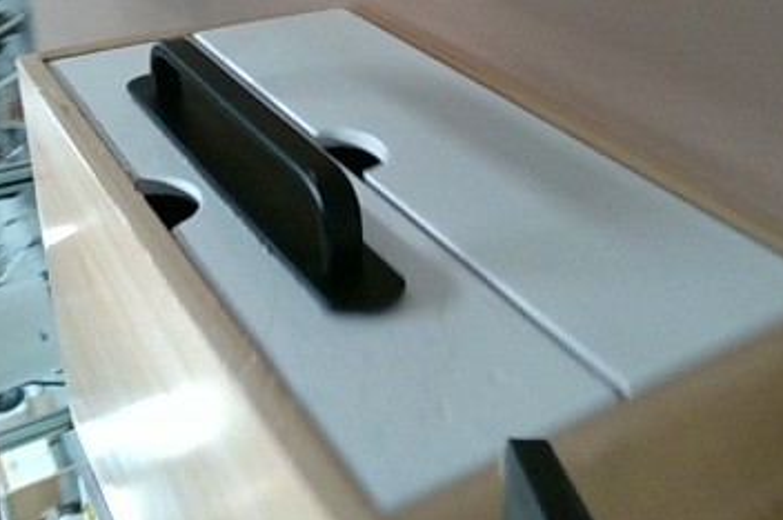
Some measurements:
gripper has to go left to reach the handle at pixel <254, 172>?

yes

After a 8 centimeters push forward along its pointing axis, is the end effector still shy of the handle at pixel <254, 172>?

yes

